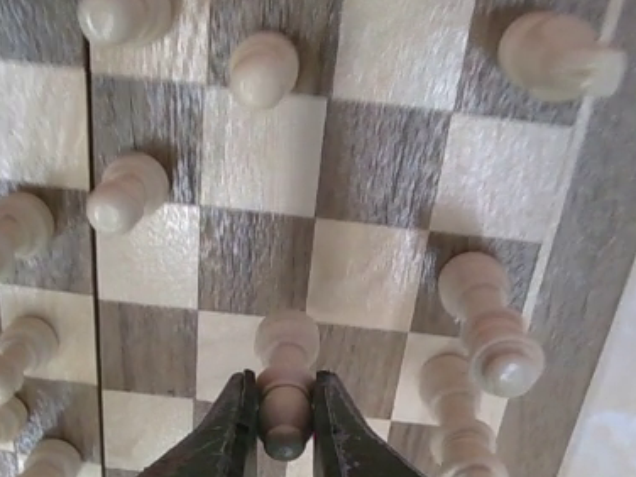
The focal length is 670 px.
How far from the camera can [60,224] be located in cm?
17.7

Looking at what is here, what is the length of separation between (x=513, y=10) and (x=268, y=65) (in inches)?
2.34

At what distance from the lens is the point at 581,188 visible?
169mm

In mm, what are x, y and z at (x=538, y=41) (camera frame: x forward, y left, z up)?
(135, -44, 39)

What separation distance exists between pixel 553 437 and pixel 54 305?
0.153 meters

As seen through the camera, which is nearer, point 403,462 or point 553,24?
point 403,462

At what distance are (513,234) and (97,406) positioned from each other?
0.433 feet

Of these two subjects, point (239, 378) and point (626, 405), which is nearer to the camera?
point (239, 378)

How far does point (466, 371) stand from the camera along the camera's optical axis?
0.604 feet

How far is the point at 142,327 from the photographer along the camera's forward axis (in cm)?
18.7

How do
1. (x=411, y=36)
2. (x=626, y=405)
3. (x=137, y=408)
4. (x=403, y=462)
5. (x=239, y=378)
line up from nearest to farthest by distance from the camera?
1. (x=403, y=462)
2. (x=239, y=378)
3. (x=411, y=36)
4. (x=137, y=408)
5. (x=626, y=405)

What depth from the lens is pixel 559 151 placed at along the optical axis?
0.545ft

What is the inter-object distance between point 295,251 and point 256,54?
0.187 ft

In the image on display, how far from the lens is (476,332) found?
0.476ft

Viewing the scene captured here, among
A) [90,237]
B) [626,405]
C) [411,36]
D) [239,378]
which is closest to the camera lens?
[239,378]

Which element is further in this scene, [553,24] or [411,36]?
[411,36]

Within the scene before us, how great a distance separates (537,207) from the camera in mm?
171

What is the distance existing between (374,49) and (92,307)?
10.3cm

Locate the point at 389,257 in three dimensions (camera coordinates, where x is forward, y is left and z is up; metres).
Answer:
(0.178, -0.019, -0.005)

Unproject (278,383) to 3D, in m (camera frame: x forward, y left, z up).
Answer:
(0.144, 0.009, -0.032)

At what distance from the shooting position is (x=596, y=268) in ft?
0.581

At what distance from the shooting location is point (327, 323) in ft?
0.607
